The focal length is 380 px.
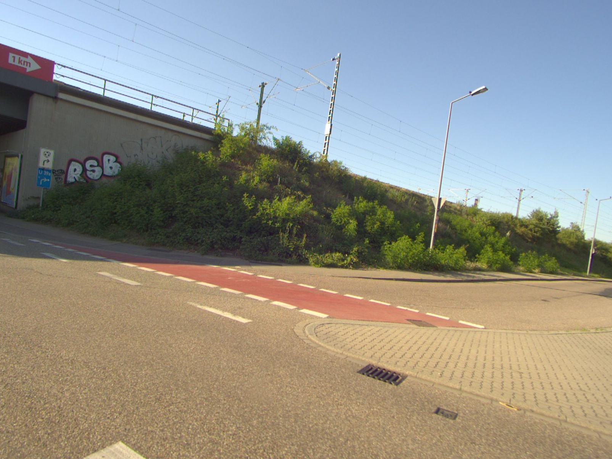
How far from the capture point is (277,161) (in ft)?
79.9

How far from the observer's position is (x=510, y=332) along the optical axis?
322 inches

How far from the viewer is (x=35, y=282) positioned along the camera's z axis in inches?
255

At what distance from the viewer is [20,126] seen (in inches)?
853

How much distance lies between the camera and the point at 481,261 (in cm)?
2517

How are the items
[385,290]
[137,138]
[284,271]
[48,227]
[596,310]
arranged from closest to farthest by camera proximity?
[385,290], [284,271], [596,310], [48,227], [137,138]

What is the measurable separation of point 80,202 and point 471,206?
134 feet

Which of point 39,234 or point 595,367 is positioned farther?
point 39,234

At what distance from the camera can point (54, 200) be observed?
17.8m

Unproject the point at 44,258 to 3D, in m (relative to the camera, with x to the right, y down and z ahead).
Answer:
(-6.52, 0.69, 9.11)

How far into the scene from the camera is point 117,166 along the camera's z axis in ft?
69.4

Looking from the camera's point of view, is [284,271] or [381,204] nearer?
[284,271]

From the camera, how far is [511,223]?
48.2 m

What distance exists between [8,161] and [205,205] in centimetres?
1365

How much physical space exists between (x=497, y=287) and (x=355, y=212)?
27.6 feet

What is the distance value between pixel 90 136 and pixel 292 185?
37.3ft

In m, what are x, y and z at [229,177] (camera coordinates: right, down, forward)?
(-4.13, -2.67, 20.21)

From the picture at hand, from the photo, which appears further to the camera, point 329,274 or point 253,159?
point 253,159

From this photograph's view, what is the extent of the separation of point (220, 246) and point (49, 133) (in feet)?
38.9

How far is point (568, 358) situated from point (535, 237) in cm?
4773

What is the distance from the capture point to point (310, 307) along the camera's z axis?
781 cm

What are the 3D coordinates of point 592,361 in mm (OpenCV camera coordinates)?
(4927, 2195, 6684)

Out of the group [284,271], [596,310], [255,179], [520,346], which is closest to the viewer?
[520,346]
